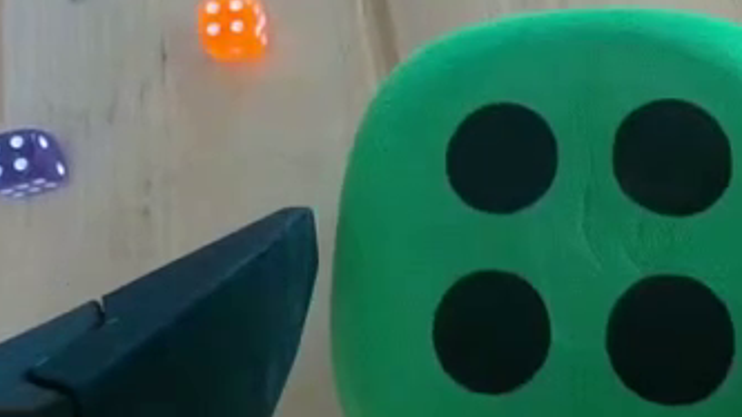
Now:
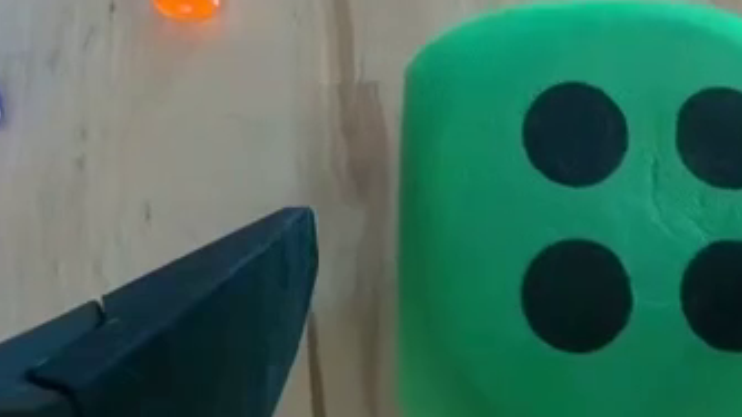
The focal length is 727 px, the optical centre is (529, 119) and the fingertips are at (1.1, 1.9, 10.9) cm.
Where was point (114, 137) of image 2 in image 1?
[176, 184]
